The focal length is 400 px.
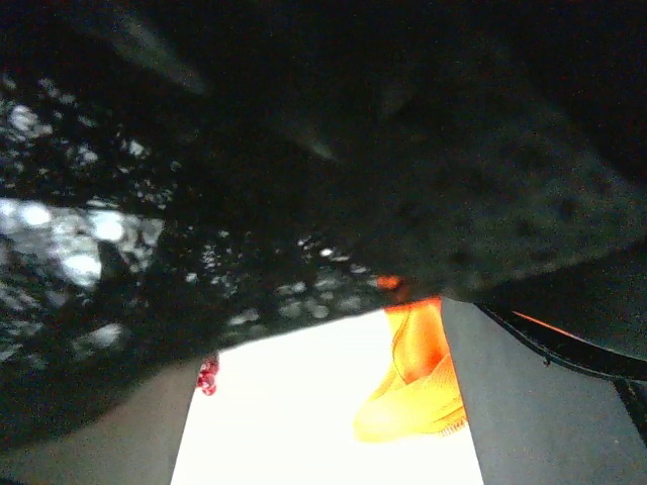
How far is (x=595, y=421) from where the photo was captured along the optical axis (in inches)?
2.50

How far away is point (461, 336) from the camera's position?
0.128m

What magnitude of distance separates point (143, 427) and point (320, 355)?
288 mm

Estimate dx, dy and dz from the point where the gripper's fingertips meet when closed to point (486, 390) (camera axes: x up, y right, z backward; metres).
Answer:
(-0.023, 0.045, 0.042)

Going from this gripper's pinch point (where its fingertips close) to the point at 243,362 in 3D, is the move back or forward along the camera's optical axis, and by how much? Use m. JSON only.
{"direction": "forward", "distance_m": 0.324}

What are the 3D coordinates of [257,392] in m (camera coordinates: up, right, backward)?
(-0.175, -0.084, -0.469)

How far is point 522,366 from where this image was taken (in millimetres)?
87

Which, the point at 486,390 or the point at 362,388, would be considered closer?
the point at 486,390

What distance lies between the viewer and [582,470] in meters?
0.071

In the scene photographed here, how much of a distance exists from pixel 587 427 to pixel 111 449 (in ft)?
0.301

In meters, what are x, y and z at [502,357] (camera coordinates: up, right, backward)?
(-0.028, 0.043, -0.097)

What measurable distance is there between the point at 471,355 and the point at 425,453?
0.241 m

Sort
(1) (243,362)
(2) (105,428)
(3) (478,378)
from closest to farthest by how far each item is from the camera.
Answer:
(2) (105,428)
(3) (478,378)
(1) (243,362)

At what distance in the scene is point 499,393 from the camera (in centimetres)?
9.9

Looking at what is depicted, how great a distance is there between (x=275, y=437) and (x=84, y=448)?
0.432 m

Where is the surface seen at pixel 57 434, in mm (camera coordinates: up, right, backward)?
(-33, -46, -67)

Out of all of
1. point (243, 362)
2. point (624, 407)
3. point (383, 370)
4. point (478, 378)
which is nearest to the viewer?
point (624, 407)

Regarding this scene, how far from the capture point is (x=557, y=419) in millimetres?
74

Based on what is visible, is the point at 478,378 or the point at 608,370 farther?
the point at 478,378

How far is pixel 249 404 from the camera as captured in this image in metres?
0.487

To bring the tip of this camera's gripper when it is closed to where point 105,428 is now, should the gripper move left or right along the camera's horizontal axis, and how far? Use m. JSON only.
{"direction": "left", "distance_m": 0.045}

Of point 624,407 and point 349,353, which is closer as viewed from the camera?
point 624,407

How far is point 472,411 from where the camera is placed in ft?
0.389

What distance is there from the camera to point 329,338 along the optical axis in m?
0.362

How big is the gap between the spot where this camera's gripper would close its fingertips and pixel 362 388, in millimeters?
229

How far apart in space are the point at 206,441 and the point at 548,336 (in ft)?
2.050

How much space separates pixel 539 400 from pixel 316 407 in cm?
34.8
